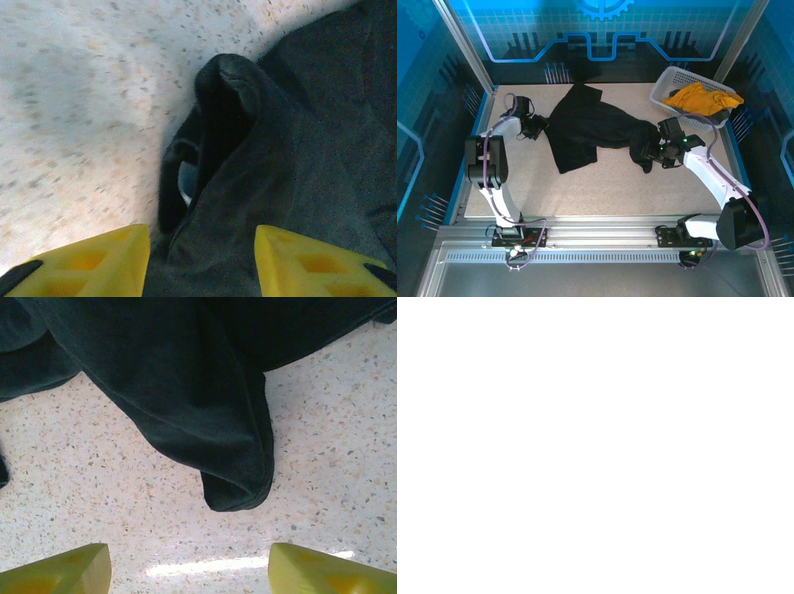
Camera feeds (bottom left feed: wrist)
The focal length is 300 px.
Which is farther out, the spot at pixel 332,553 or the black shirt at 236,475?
The spot at pixel 332,553
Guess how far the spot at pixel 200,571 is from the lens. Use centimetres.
22.1 cm
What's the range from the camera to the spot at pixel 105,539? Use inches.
9.6 in
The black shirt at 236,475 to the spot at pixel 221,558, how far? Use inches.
3.3 in
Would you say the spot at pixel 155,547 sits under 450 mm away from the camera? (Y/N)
Y
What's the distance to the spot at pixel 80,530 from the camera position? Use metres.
0.250 m
